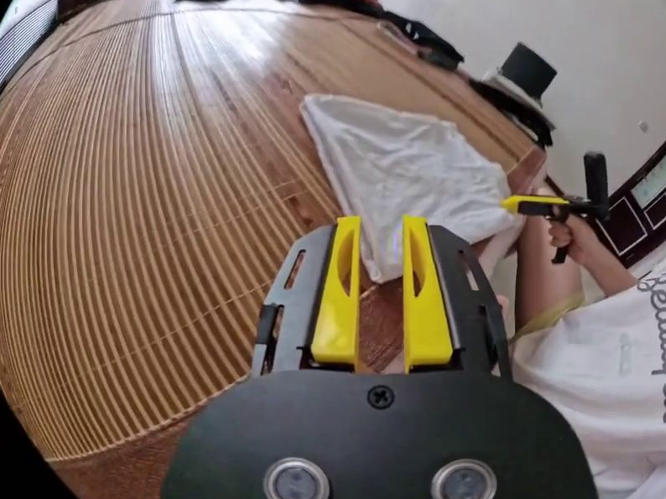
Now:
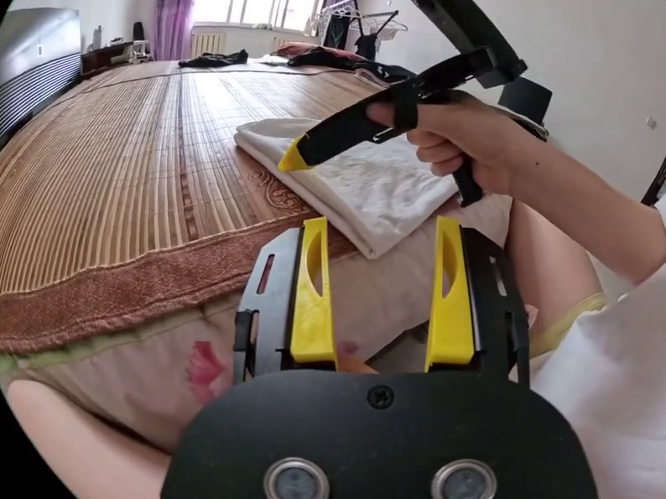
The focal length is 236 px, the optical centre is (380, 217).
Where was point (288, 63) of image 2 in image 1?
[299, 0]
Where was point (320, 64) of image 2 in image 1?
[335, 6]
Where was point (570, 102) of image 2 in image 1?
[573, 85]
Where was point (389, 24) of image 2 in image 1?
out of view
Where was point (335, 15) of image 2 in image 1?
out of view
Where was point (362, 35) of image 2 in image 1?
out of view
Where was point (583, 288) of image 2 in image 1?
[569, 291]
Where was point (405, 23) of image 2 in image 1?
out of view
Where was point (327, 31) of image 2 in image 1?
out of view
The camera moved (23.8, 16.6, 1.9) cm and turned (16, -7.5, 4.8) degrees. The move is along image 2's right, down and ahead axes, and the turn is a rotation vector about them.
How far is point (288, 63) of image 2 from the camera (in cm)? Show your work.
Match in image 1: (299, 0)
Lens distortion: too large to triangulate
Depth ≈ 155.2 cm
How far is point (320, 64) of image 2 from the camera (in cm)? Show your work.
Match in image 1: (335, 6)
Lens distortion: too large to triangulate
Depth ≈ 163.5 cm
